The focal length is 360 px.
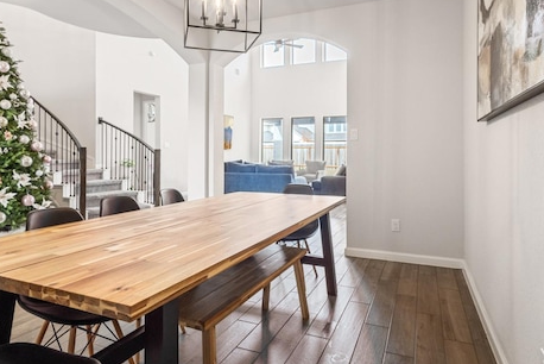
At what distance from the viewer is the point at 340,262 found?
371 cm

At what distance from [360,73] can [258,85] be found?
25.0 feet

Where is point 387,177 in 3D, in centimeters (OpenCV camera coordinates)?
(117, -5, 372)

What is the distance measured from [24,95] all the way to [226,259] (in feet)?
14.5

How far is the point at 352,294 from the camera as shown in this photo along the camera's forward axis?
113 inches

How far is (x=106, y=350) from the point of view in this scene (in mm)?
1277

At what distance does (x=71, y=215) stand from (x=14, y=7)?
6.11m

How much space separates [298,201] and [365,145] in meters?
1.47

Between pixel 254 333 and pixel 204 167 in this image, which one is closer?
pixel 254 333

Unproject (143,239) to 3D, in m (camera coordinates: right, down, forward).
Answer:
(-0.51, 0.23, 1.47)

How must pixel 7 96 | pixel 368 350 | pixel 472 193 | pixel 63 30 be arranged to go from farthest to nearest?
pixel 63 30, pixel 7 96, pixel 472 193, pixel 368 350

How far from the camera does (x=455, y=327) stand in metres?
2.31

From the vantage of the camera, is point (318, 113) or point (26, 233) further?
point (318, 113)

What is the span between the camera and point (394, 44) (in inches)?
141

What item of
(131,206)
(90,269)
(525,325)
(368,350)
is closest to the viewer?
(90,269)

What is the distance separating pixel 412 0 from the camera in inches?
137

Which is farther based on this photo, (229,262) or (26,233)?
(26,233)

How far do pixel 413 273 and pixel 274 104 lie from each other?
830 cm

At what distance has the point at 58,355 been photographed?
3.73 ft

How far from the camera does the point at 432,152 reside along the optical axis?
3.52 meters

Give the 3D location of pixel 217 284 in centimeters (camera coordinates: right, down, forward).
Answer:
(-25, 47, 174)

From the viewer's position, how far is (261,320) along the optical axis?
2407 mm

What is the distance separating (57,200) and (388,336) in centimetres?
495
